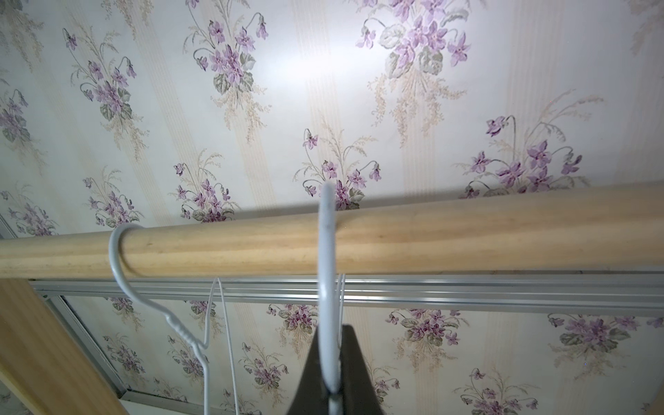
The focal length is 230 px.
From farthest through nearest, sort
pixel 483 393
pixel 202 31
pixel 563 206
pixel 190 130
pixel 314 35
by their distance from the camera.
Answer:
pixel 483 393
pixel 190 130
pixel 202 31
pixel 314 35
pixel 563 206

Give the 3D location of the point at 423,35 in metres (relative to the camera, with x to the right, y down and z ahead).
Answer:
(0.093, -0.165, 0.242)

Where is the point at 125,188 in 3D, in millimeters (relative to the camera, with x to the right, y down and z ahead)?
(-379, -30, 421)

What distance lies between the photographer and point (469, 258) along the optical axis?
8.4 cm

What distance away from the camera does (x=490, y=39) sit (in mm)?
230

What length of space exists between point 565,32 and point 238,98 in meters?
0.360

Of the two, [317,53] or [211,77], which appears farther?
[211,77]

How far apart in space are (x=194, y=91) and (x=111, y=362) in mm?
790

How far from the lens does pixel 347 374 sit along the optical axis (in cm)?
7.0

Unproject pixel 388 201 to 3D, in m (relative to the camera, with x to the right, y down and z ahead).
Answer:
(0.075, -0.007, 0.318)

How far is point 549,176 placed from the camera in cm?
26.1

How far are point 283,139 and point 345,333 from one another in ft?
0.918

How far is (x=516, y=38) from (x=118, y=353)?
1.022 meters

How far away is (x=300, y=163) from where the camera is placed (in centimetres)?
32.9

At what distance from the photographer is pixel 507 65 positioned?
0.767ft

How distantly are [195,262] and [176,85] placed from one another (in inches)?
12.89

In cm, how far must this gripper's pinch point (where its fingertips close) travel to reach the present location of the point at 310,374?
2.6

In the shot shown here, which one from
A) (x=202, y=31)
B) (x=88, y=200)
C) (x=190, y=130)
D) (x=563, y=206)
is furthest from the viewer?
(x=88, y=200)

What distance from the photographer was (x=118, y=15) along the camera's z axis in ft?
1.022

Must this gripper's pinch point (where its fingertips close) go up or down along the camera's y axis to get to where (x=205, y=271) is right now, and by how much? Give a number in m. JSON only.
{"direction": "up", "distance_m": 0.021}

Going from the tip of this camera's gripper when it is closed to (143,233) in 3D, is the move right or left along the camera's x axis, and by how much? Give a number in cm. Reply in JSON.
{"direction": "left", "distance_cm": 10.5}

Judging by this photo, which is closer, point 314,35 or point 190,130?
point 314,35

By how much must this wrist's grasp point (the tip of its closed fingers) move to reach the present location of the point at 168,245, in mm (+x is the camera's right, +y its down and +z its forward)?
(-84, -32, 22)

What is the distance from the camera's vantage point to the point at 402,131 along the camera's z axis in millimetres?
282

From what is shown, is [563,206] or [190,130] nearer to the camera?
[563,206]

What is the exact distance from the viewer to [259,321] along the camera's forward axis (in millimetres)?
475

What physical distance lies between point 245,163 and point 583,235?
35.7 cm
